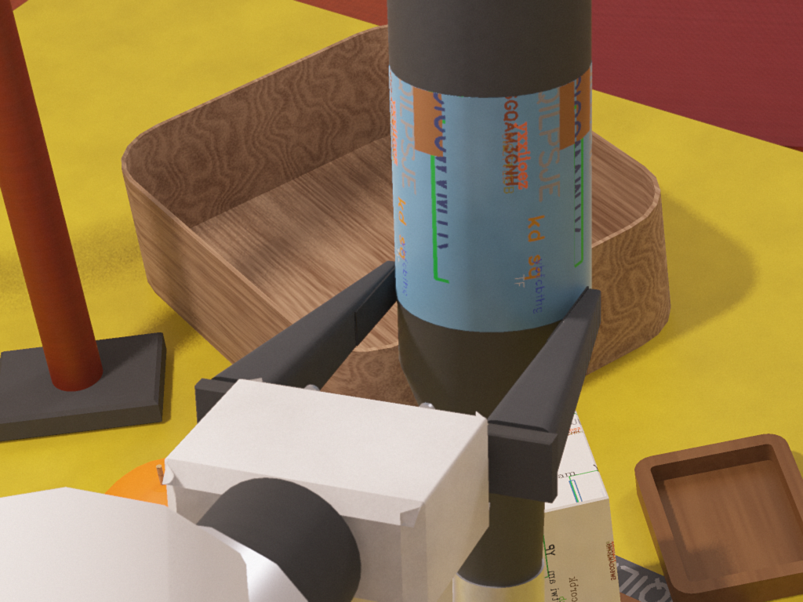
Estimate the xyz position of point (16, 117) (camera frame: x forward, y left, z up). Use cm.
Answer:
(128.2, 18.1, 8.6)

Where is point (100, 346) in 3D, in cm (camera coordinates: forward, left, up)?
(140.7, 15.5, -2.3)

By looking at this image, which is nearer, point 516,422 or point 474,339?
point 516,422

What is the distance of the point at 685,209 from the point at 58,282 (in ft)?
1.131

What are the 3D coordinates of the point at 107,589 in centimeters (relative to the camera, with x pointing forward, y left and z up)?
(59.4, 6.4, -6.3)

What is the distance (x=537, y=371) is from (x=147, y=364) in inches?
25.16

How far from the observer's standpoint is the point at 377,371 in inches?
50.63

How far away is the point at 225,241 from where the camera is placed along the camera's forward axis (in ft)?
4.881

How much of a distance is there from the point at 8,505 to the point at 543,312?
24.4 centimetres

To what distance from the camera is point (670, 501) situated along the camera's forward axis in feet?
4.176

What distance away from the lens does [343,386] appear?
129.6cm

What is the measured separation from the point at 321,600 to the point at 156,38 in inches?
40.77

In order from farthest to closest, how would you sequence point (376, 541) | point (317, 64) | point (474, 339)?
point (317, 64) > point (474, 339) > point (376, 541)

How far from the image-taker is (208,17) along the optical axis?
66.42 inches

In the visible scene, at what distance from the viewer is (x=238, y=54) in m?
1.648

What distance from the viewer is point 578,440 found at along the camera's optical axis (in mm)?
1161

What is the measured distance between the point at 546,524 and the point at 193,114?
422mm

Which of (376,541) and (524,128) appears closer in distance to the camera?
(376,541)

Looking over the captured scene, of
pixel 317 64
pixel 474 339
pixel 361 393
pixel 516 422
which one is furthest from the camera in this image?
pixel 317 64

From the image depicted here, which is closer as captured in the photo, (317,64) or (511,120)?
(511,120)

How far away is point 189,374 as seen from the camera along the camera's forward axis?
1.403 m

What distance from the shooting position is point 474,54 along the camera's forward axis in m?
0.777

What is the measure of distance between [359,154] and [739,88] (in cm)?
154.9
